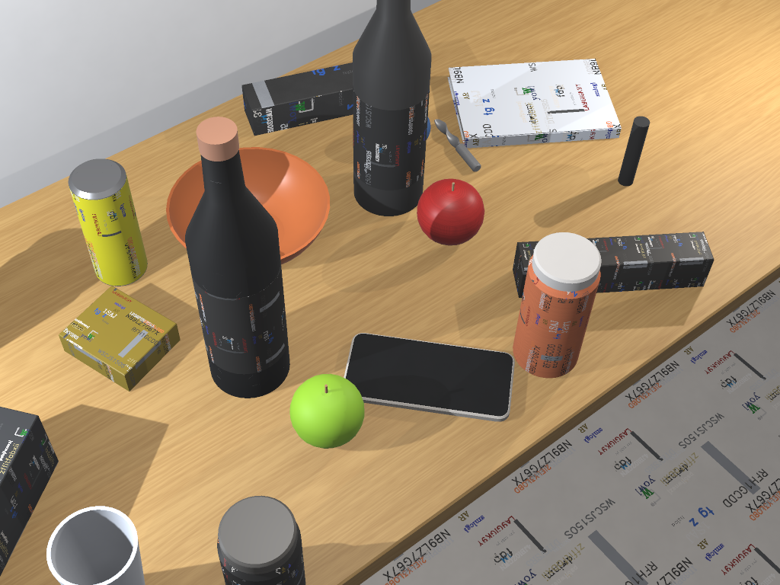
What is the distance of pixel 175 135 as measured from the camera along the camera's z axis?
1208mm

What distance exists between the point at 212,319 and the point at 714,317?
0.508 m

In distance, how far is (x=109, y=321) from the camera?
3.296 feet

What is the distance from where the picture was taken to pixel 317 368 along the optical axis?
1.010m

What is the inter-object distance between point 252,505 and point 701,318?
51.0 centimetres

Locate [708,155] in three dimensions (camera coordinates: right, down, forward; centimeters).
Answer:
(36.4, -15.6, 120.5)

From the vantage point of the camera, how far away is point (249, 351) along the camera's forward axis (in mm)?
929

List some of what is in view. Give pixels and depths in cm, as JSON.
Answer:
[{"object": "jar", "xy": [260, 544], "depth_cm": 77.5}, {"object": "phone", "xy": [431, 376], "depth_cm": 99.6}]

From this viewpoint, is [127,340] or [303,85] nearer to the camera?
[127,340]

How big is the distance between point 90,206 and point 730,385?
1237 millimetres

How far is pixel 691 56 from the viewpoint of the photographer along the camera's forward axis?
131.6 centimetres

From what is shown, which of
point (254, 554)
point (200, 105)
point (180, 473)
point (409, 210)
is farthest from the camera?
point (200, 105)

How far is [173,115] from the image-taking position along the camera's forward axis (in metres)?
1.490

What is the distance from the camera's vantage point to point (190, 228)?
849mm

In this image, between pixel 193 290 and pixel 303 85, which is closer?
pixel 193 290

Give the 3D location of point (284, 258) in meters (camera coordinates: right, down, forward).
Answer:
(-0.103, -0.033, 1.034)

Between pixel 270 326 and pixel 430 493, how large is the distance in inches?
8.01

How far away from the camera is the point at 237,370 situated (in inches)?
37.45
